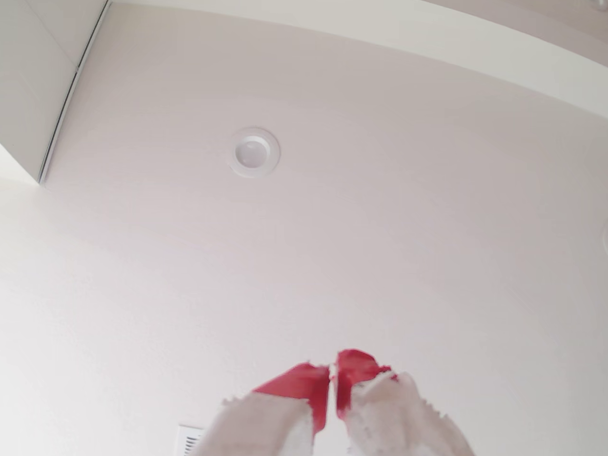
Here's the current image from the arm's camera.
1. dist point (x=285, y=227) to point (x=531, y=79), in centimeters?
47.5 cm
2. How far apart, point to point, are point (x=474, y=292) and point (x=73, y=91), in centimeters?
65.7 cm
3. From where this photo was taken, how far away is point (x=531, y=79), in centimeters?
87.0 cm
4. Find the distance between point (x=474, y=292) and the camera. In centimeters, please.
79.1 cm
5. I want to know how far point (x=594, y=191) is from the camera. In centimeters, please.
85.3 cm
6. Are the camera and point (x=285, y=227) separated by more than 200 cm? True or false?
False
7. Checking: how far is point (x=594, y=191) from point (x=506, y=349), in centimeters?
31.2 cm
